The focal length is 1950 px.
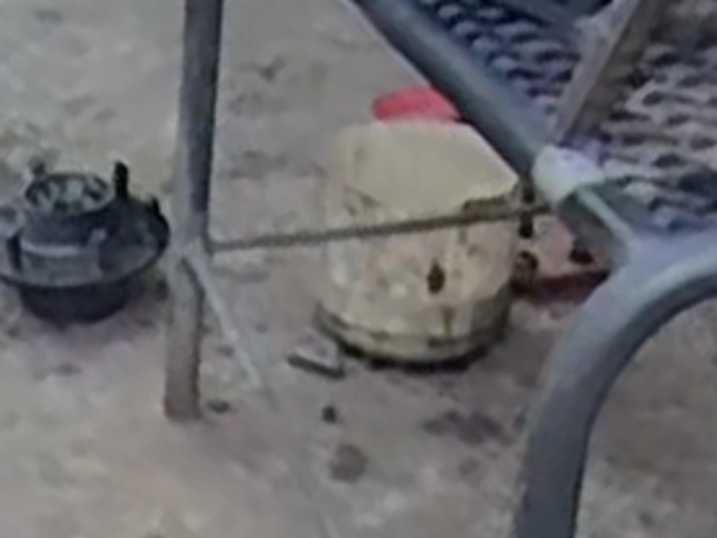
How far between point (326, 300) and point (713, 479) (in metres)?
0.309

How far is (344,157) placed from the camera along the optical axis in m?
1.475

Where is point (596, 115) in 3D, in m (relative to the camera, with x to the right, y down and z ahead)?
(0.099, -0.064, 0.819)

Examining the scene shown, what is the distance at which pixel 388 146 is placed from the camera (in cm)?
147.7

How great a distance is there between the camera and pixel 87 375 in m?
1.454

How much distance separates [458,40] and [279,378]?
21.67 inches

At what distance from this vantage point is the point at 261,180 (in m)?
1.714

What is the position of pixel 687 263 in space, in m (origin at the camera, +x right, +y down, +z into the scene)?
(0.120, -0.002, 0.724)

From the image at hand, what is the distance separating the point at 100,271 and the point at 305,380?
0.176 m

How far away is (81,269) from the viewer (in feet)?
4.774

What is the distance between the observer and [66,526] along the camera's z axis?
129.9 cm

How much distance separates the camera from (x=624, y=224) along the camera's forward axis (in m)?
0.751

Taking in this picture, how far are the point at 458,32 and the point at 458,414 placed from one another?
0.509m

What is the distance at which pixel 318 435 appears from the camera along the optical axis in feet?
4.482

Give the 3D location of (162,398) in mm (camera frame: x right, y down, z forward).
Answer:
(-142, 94, 1412)

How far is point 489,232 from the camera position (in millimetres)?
1425

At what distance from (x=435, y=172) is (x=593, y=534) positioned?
0.979ft
